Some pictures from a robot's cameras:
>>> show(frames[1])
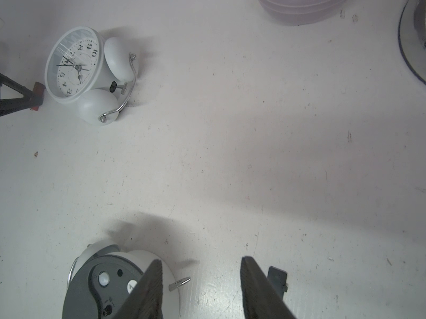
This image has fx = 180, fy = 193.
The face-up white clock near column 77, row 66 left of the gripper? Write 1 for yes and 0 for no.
1
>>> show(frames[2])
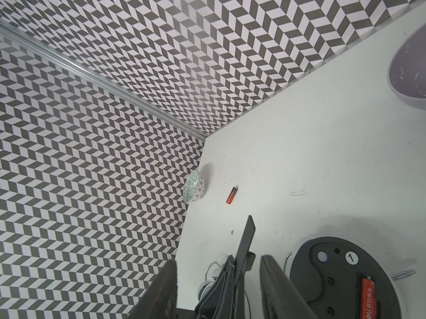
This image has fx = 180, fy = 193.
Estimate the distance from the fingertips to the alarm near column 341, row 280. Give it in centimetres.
20.9 cm, roughly.
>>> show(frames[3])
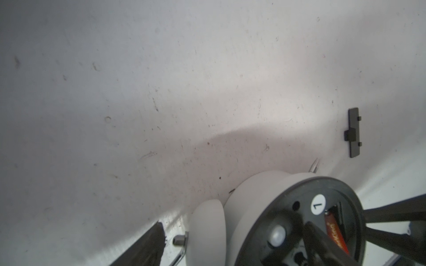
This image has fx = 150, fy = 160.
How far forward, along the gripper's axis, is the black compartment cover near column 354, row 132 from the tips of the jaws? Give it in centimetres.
Approx. 10.5 cm.
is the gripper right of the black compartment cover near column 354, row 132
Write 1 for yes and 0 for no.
0
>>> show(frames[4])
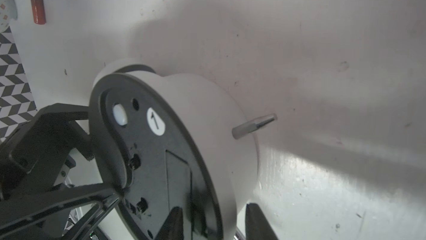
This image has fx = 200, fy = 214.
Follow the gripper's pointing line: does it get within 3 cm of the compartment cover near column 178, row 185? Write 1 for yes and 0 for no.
1
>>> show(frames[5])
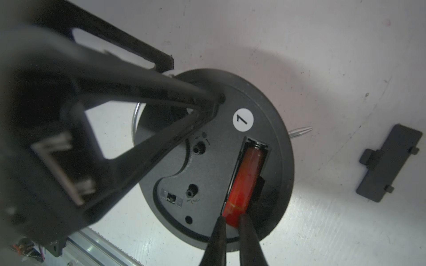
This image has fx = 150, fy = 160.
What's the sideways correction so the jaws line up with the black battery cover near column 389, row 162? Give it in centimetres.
Just about 12.1 cm right.
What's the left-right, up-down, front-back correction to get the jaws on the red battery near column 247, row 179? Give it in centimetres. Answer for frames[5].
The red battery near column 247, row 179 is 1.5 cm right, 2.4 cm up and 1.1 cm forward.
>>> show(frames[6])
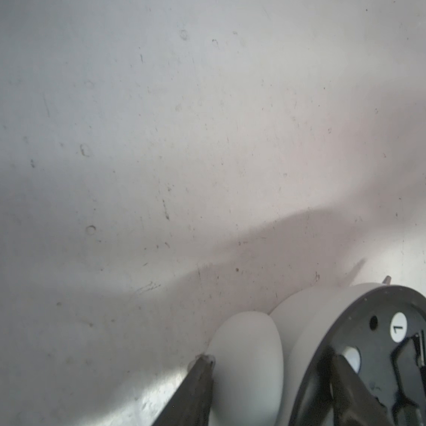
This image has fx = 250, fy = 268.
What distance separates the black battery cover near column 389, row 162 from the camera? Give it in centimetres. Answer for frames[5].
I'd estimate 10.9 cm.
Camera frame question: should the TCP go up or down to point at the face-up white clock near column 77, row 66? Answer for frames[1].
Camera frame says up.
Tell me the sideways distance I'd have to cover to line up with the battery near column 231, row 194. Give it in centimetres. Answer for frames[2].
6.9 cm right to line up with the battery near column 231, row 194.
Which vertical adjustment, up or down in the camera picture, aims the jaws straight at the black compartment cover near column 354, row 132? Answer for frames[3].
Needs to go up.
